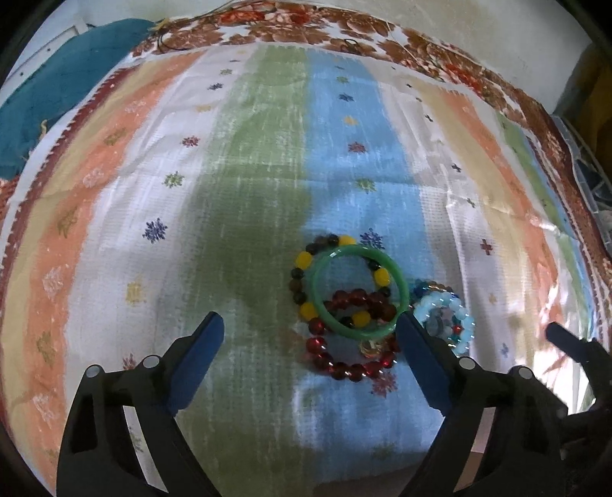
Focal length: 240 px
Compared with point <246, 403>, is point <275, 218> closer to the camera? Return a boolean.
False
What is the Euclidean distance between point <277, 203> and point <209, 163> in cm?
Around 8.5 centimeters
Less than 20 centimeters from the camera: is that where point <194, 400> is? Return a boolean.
True
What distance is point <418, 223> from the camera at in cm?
Around 20.9 centimeters
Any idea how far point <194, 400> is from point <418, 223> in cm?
Around 23.8 centimeters
